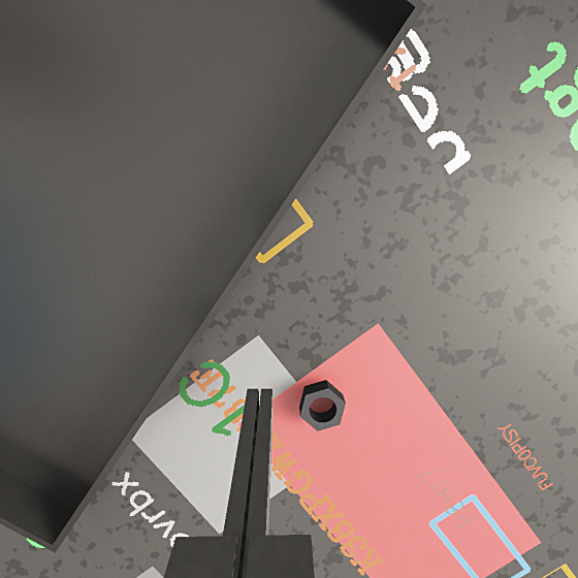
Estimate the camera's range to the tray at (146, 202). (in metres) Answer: Around 0.181 m.
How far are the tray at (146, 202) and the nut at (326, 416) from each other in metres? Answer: It comes to 0.129 m.
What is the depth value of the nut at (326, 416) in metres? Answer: Looks like 0.200 m.
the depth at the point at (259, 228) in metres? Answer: I'd estimate 0.184 m.
